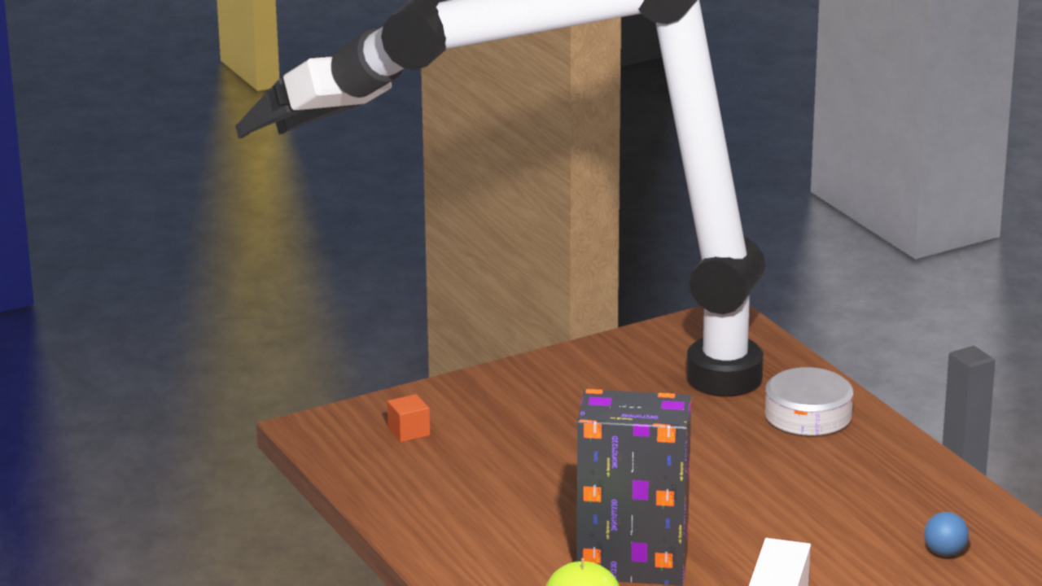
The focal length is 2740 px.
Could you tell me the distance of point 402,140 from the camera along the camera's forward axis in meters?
5.272

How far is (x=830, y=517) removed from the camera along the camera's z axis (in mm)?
2517

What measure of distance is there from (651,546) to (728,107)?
3.075 meters

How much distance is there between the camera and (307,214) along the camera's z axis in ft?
16.321

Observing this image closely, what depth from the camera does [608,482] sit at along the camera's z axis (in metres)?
2.377

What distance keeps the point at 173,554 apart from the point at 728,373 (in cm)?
145.8

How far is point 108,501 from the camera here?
407.9 centimetres

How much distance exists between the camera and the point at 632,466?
7.765ft

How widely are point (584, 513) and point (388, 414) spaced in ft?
1.092

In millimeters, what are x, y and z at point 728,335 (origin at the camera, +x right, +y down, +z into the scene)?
(205, 42, 2705)

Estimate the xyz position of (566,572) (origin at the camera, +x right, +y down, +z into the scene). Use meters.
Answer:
(0.038, 0.238, 2.325)

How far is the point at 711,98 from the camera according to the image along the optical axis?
2.614 m

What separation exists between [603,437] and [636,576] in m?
0.143

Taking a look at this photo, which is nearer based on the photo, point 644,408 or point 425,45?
point 644,408

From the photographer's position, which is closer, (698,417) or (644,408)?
(644,408)

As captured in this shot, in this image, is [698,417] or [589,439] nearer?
[589,439]

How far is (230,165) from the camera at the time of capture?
5171 mm
